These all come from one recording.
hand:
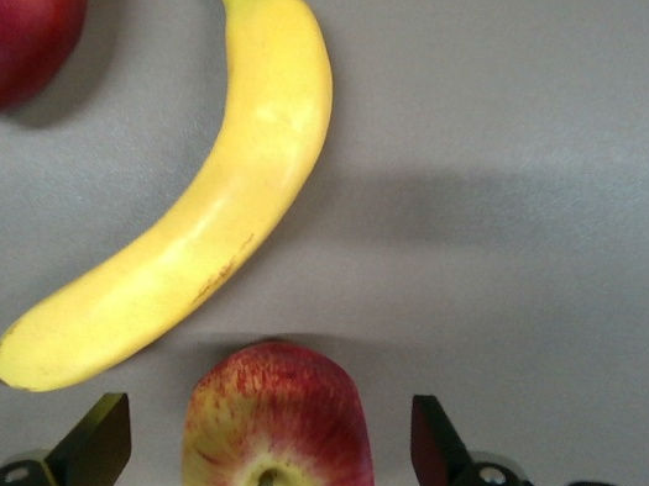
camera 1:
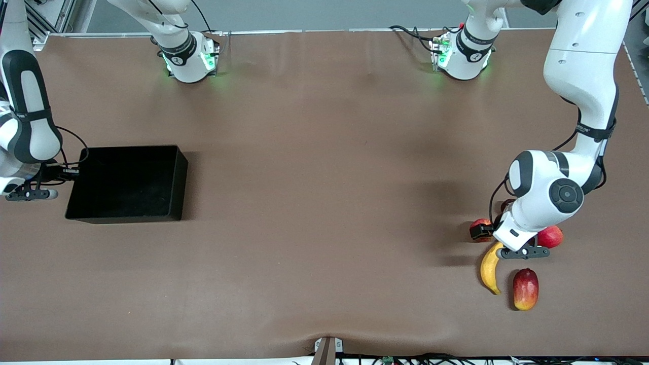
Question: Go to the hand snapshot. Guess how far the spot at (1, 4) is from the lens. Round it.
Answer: ~0.14 metres

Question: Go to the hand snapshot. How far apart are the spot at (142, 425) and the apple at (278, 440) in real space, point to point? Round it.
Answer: ~0.09 metres

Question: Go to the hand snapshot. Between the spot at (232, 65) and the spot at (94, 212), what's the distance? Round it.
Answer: ~0.09 metres

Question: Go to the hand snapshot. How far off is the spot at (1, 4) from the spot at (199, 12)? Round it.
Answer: ~0.07 metres

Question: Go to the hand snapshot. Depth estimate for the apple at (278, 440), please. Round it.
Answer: ~0.15 metres

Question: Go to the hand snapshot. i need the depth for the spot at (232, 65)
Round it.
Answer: ~0.17 metres

